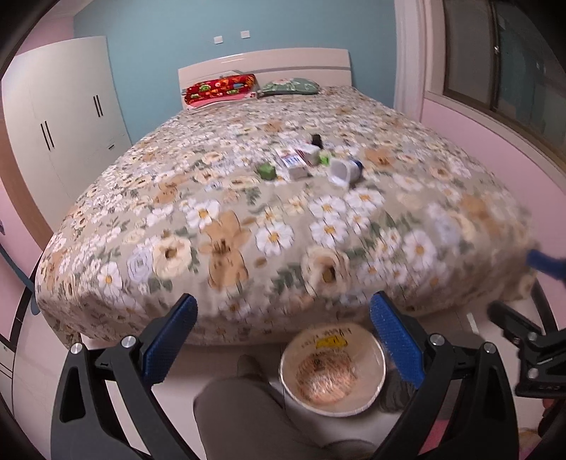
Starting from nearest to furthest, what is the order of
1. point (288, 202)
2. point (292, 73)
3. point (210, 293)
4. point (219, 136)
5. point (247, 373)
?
point (210, 293) → point (288, 202) → point (247, 373) → point (219, 136) → point (292, 73)

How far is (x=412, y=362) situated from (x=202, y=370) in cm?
84.7

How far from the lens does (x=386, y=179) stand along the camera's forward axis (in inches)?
18.52

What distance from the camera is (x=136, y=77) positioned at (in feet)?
5.008

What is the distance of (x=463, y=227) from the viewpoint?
0.360 metres

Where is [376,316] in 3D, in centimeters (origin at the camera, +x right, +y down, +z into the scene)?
(4.9, 4.4, 10.5)

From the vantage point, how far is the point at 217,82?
4.689 feet

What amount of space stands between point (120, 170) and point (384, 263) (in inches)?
44.21

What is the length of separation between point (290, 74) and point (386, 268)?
2177mm

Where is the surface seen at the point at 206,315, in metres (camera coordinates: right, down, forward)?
(-0.139, 0.140, 0.342)

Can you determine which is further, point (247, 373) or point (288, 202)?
point (247, 373)

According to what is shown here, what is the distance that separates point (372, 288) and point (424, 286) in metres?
0.114

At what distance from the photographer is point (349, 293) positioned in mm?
356

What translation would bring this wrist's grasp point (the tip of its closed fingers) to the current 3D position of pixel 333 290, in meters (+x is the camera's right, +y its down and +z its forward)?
(0.081, 0.058, 0.221)

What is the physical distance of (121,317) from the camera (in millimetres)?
413

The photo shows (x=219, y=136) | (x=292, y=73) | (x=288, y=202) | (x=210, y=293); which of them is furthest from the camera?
(x=292, y=73)

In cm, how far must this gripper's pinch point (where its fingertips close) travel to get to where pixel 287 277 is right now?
21.6

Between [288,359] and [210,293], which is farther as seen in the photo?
[288,359]

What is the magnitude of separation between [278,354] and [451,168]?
2.931 feet

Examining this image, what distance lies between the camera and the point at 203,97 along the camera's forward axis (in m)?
1.492

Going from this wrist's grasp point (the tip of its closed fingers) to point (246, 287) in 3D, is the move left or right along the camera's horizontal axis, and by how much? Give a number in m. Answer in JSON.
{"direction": "left", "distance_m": 0.064}

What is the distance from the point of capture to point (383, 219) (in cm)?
37.6

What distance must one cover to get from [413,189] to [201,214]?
48.5cm

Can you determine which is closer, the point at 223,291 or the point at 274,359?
the point at 223,291

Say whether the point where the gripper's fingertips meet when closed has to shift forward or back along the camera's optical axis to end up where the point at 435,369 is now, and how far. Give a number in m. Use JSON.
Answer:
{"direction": "back", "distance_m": 0.080}

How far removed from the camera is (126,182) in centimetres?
66.0

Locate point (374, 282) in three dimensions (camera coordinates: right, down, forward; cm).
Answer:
(15.6, 8.3, 35.2)
